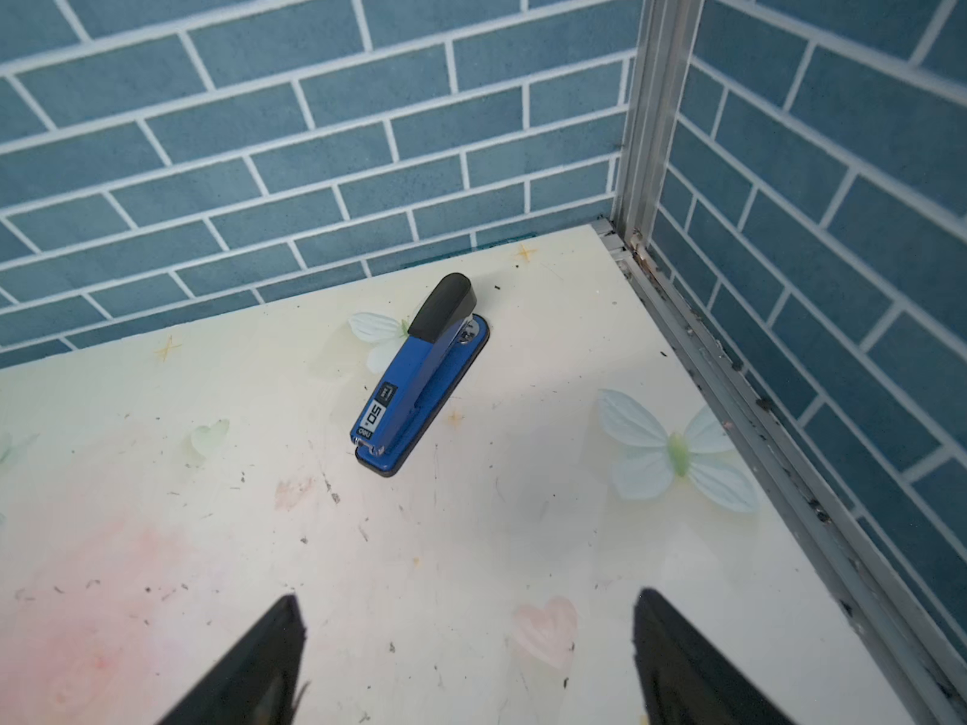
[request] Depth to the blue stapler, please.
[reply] 12.5 inches
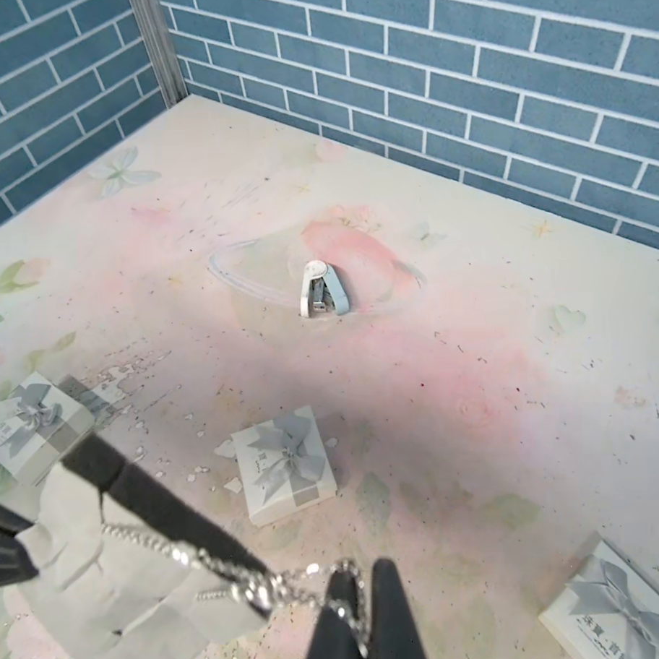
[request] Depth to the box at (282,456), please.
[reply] 16.5 inches
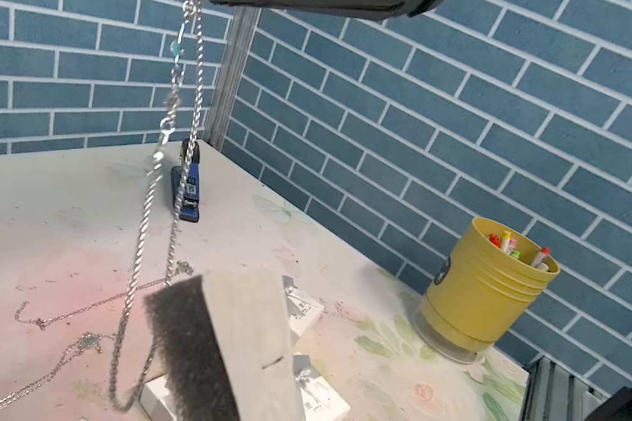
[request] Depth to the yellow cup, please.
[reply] 20.6 inches
